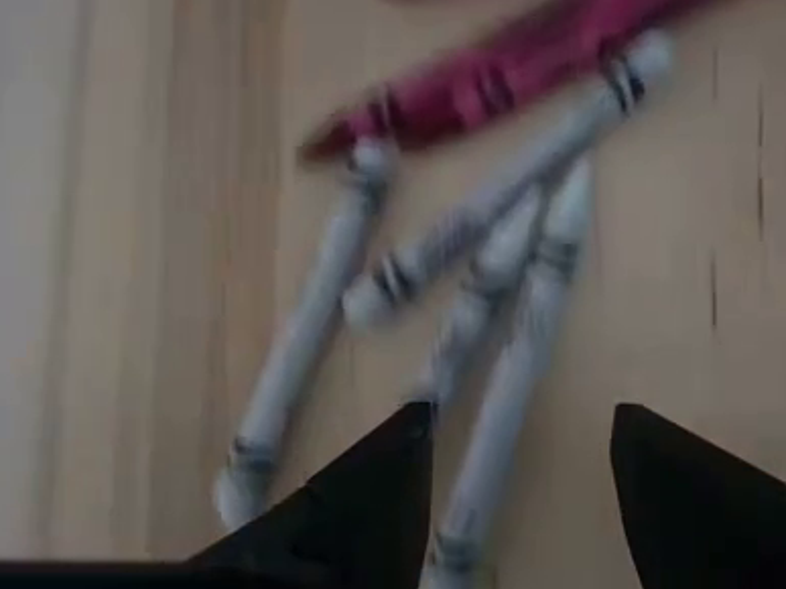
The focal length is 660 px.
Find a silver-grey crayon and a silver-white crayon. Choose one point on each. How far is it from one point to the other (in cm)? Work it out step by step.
Silver-grey crayon: at (457, 541), depth ≈ 12.8 cm
Silver-white crayon: at (246, 476), depth ≈ 12.9 cm
Difference in the image plane ≈ 4.3 cm
Depth difference = 12.9 − 12.8 = 0.1 cm
Straight-line distance = √(difference in the image plane² + depth difference²) = √(4.3² + 0.1²) = 4.3 cm
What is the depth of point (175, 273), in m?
0.143
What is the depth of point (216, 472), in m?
0.136
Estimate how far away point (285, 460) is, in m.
0.135
